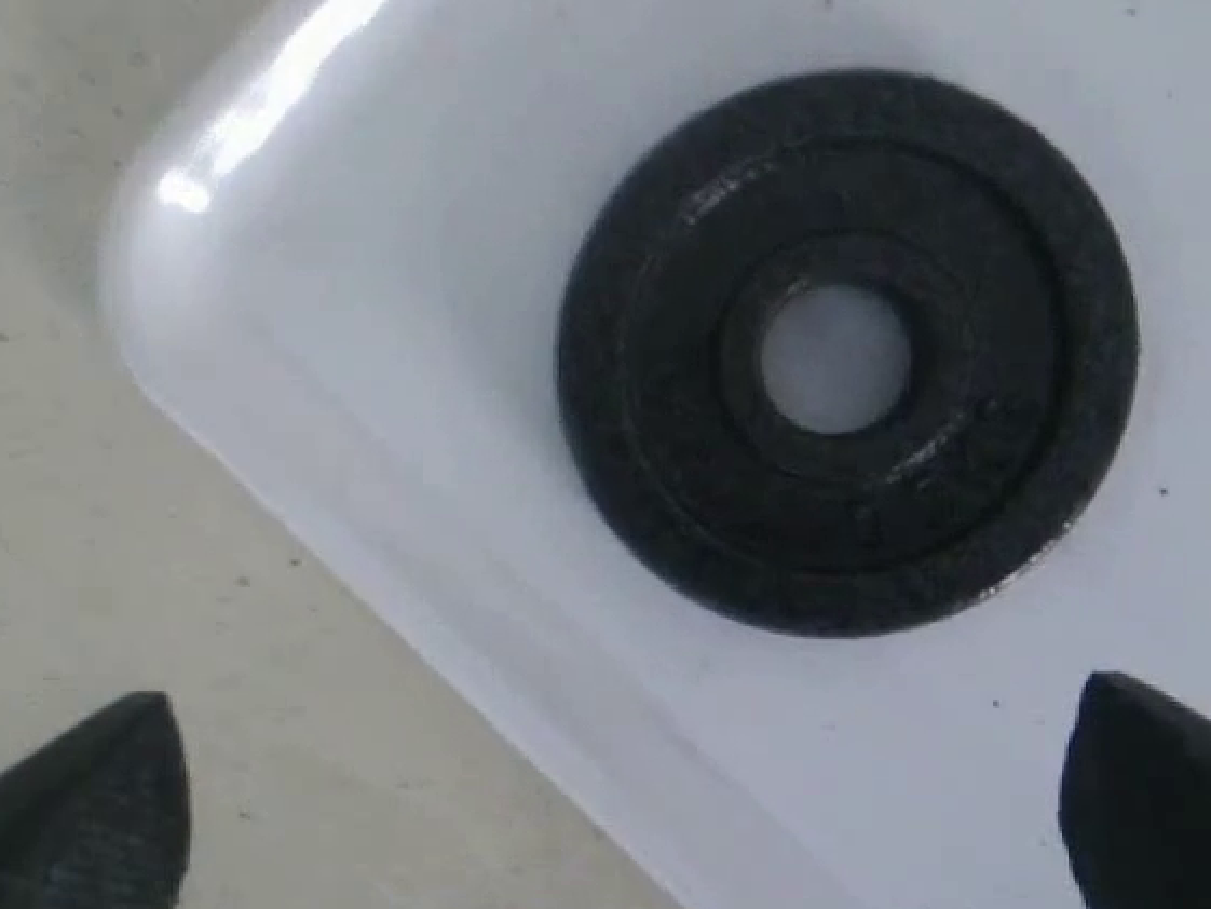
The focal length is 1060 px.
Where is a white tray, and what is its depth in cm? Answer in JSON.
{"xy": [482, 543], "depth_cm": 18.8}
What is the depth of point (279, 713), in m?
0.19
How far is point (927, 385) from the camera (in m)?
0.17
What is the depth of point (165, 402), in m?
0.19
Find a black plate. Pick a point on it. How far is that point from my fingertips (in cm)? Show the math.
Where the fingertips would meet: at (639, 773), depth ≈ 12.0 cm
Black plate: at (847, 521), depth ≈ 17.2 cm
Forward = object depth - fingertip depth = 17.2 - 12.0 = 5.2 cm
Right of the fingertips ≈ 3.4 cm
Down from the fingertips ≈ -2.6 cm
Total distance = √(forward² + right² + down²) = √(5.2² + 3.4² + (-2.6)²) = 6.7 cm
